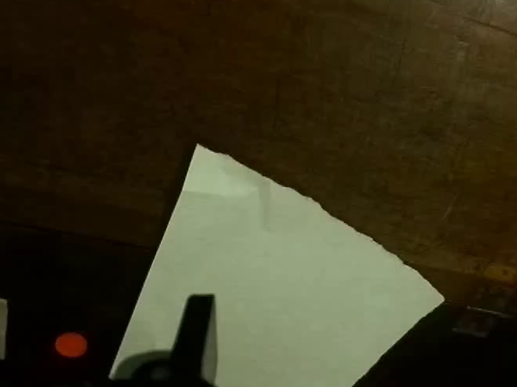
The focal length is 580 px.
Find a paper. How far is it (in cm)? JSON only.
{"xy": [320, 297], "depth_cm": 60.5}
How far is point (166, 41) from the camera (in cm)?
45.2
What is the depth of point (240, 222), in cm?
54.8
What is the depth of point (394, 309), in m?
0.619
